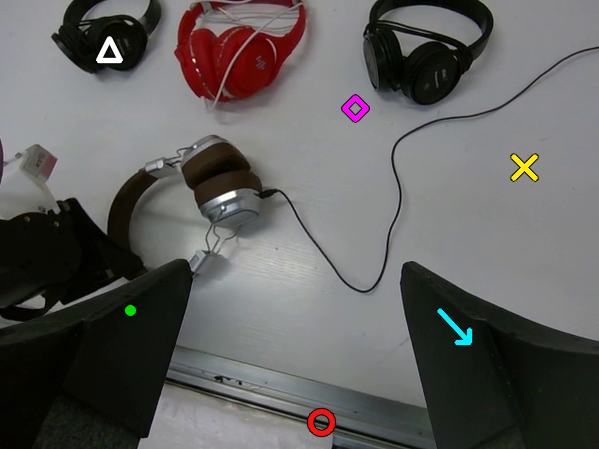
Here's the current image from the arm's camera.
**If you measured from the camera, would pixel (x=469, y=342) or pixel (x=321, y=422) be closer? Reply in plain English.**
Between pixel (x=469, y=342) and pixel (x=321, y=422), the one more in the foreground is pixel (x=469, y=342).

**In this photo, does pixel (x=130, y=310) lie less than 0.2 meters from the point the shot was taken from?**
Yes.

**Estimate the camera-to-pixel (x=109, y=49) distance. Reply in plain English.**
Looking through the camera, pixel (x=109, y=49) is about 0.504 meters away.

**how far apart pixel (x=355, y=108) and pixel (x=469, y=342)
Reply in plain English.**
The distance separating pixel (x=355, y=108) and pixel (x=469, y=342) is roughly 0.423 meters.

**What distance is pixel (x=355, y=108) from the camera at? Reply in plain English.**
From the lens, pixel (x=355, y=108) is about 0.471 meters away.

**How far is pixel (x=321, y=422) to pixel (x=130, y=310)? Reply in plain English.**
The distance separating pixel (x=321, y=422) and pixel (x=130, y=310) is roughly 0.353 meters.

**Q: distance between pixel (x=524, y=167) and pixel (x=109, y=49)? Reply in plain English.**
Taking depth into account, pixel (x=524, y=167) and pixel (x=109, y=49) are 0.561 meters apart.

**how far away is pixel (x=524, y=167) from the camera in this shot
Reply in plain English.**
The camera sees pixel (x=524, y=167) at a depth of 0.419 meters.

